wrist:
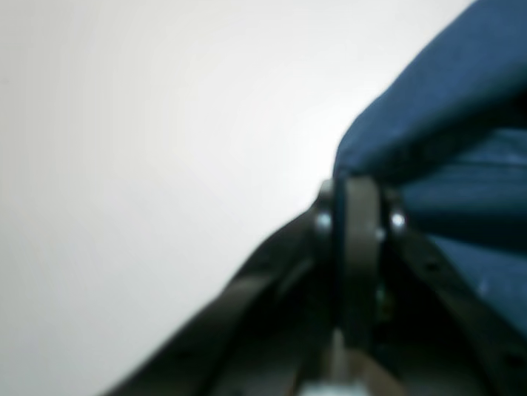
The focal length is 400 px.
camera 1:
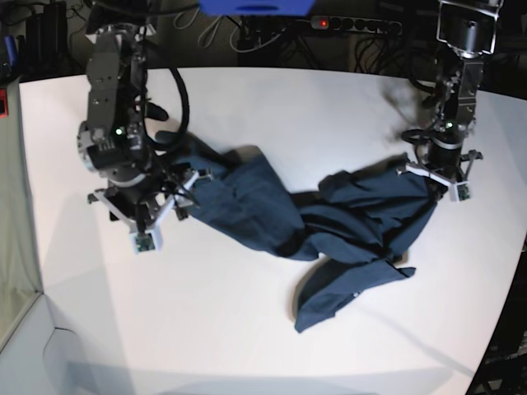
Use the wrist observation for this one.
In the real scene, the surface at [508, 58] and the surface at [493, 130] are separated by 2.3cm, point to point.
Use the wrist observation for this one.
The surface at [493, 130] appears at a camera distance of 12.8cm.
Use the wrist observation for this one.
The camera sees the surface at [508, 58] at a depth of 11.9cm.
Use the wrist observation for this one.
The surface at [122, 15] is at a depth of 19.7cm.
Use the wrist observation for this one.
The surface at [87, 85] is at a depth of 18.1cm.
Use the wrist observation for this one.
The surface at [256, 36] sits 17.9cm from the camera.
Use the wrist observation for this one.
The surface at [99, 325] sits 13.6cm from the camera.
